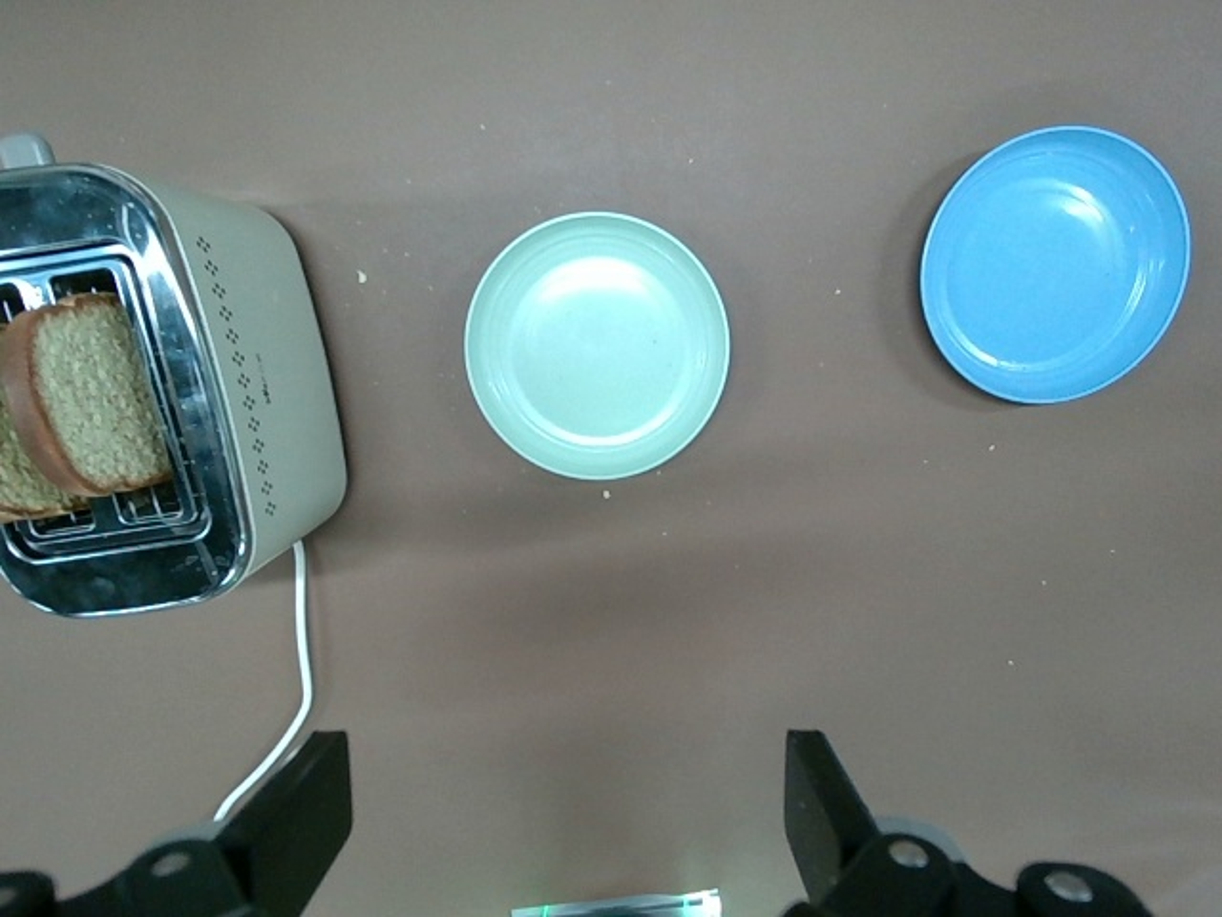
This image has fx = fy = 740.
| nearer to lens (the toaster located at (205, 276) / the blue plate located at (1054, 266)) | The toaster. |
